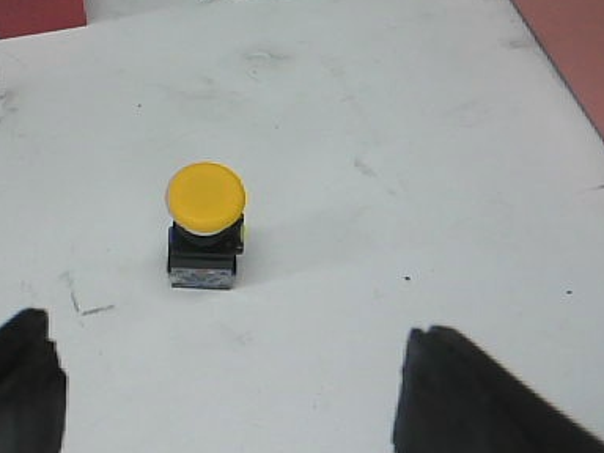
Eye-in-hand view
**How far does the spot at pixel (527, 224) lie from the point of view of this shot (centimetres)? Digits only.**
46.1

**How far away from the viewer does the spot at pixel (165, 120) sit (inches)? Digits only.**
18.4

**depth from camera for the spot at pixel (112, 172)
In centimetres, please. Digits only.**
44.3

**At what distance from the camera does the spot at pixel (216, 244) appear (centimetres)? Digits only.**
38.2

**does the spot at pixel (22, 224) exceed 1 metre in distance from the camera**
No

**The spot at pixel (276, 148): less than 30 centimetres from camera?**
No

